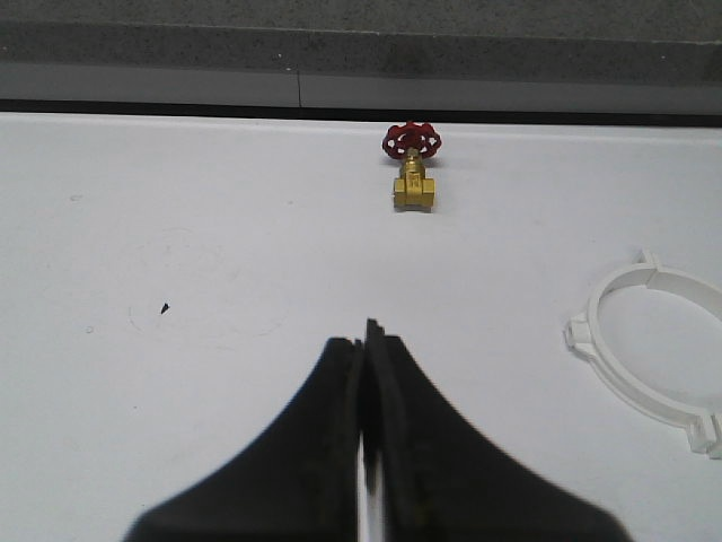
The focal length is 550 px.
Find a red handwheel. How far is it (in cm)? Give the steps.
Pixel: (420, 136)
Edges: (383, 140), (440, 138)
Size in the image = sqrt((440 - 383)^2 + (140 - 138)^2) = 57 px
True size ≈ 5.0 cm
Depth = focal length * true size / size in the image = 550 * 5.0 / 57 = 48.2 cm
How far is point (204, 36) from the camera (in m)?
0.485
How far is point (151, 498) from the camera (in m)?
0.322
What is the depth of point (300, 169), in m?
0.506
